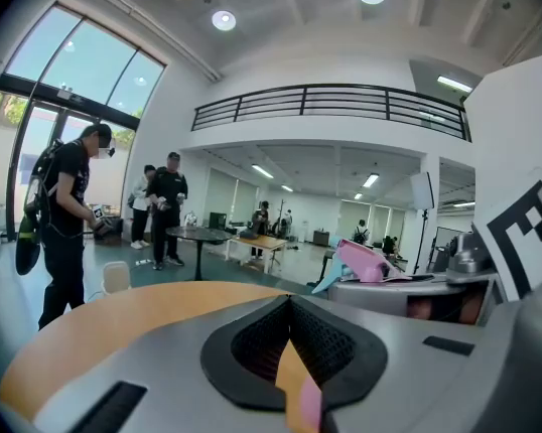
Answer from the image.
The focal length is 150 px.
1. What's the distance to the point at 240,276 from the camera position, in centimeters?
217.3cm
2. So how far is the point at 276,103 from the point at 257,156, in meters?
1.394m
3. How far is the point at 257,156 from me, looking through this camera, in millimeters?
3563mm
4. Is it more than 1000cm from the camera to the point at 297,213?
no
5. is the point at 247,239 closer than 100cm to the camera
no
